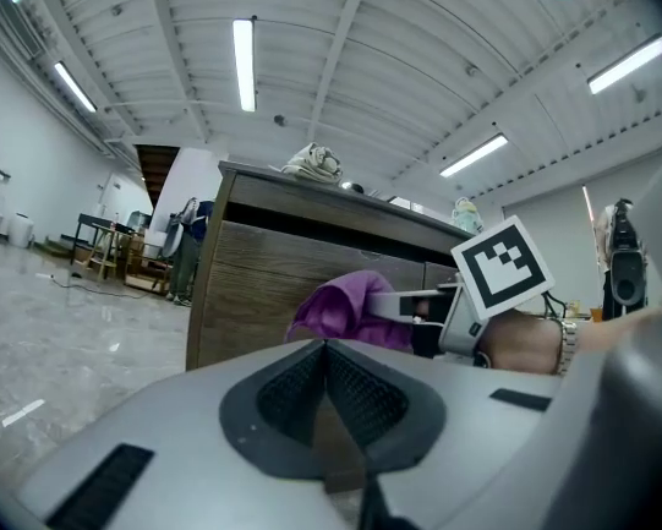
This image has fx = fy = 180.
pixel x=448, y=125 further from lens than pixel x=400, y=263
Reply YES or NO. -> YES
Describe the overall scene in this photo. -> The view is from a gripper low to the floor in a large indoor room with a white ceiling and a shiny floor. A wooden piece of furniture with drawers stands in front, and a person's arm reaches in from the right beside a second gripper-like device and some purple fabric. Other furniture and people can be seen in the background.
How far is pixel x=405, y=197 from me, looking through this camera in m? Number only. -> 3.58
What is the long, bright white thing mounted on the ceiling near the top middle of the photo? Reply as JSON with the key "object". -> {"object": "ceiling light"}
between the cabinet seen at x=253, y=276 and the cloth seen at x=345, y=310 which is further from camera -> cabinet
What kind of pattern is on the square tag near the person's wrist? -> Black and white blocky marker pattern
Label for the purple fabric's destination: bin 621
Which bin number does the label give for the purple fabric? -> The label says the purple fabric should go to bin 621.
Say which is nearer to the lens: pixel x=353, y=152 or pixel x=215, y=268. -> pixel x=215, y=268
